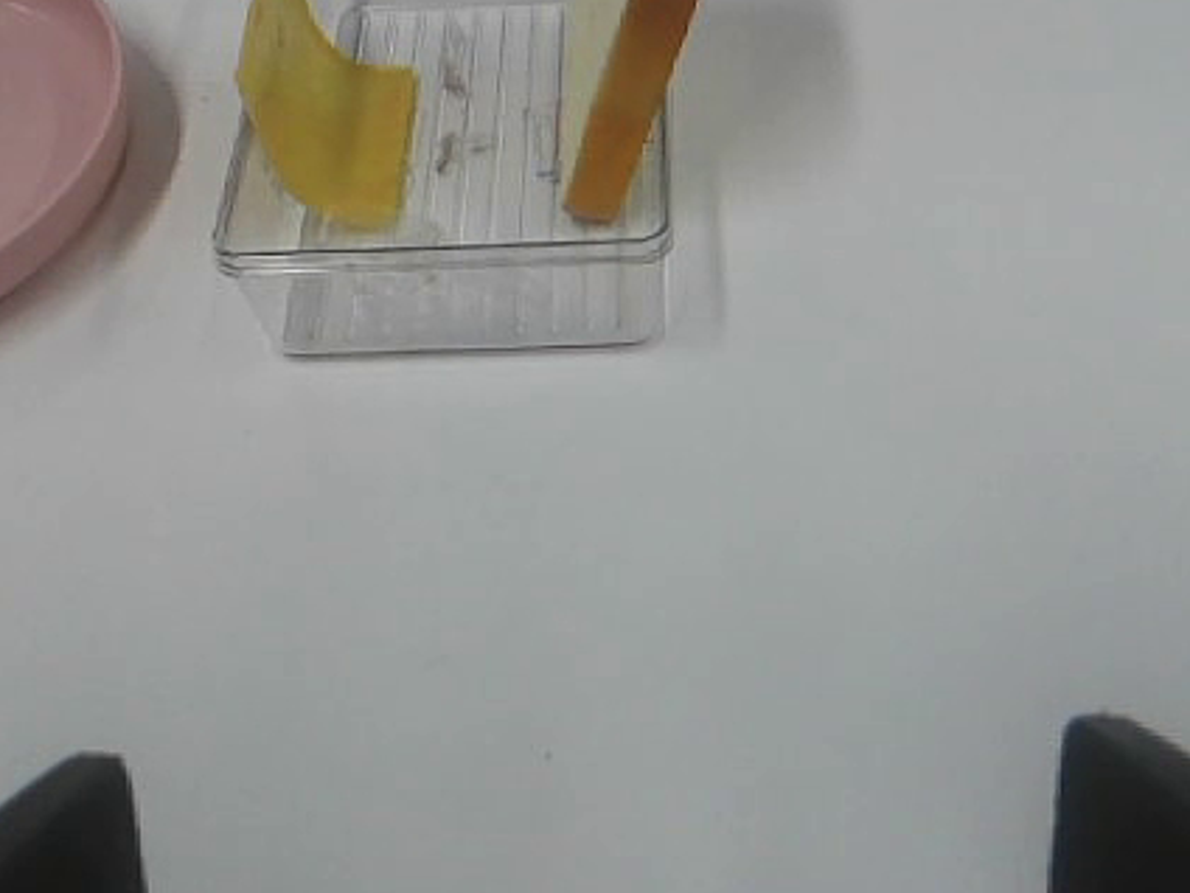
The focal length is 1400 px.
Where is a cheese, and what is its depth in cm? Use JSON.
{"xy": [329, 113], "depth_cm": 48.6}
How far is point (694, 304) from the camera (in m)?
0.45
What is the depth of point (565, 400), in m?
0.43
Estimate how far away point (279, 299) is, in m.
0.42
